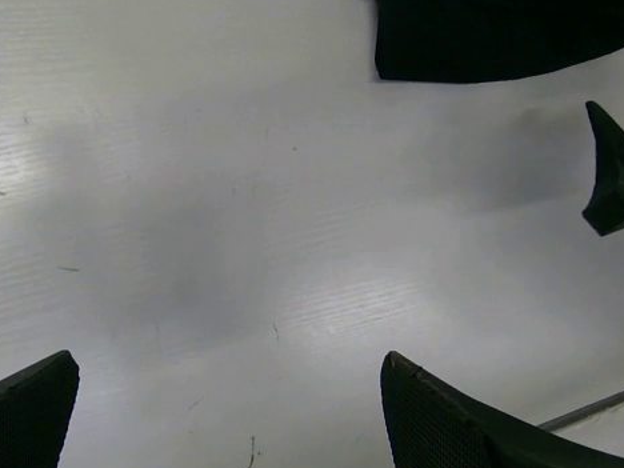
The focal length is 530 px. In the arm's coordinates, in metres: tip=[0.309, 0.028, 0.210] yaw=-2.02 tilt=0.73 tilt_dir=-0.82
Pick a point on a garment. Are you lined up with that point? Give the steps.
Garment: pixel (452, 28)
Spot straight below the gripper: (141, 262)
Error right in the image: about 0.212 m
Error up in the image: about 0.156 m
Image right, in the arm's axes = (cos(yaw), sin(yaw)) = (cos(-2.02), sin(-2.02)) = (-0.434, -0.901)
Image up, in the arm's axes = (-sin(yaw), cos(yaw)) = (0.901, -0.434)
Move = error right * image right + error up * image up = 0.212 * (-0.434, -0.901) + 0.156 * (0.901, -0.434) = (0.049, -0.259) m
New position = tip + move = (0.309, 0.028) + (0.049, -0.259) = (0.358, -0.231) m
Distance to move = sqrt(0.049^2 + (-0.259)^2) = 0.264 m
Lined up (within 0.02 m)? 0.264 >= 0.02, so no
